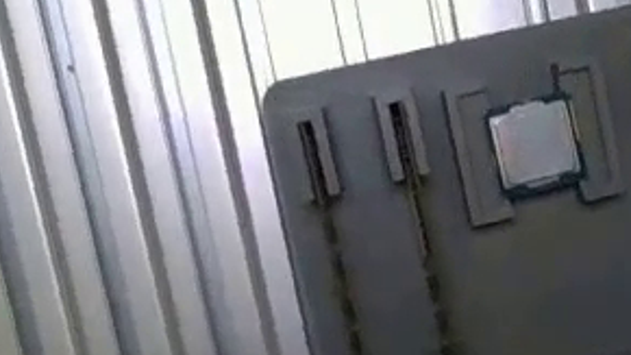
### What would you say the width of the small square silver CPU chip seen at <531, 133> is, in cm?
3.3

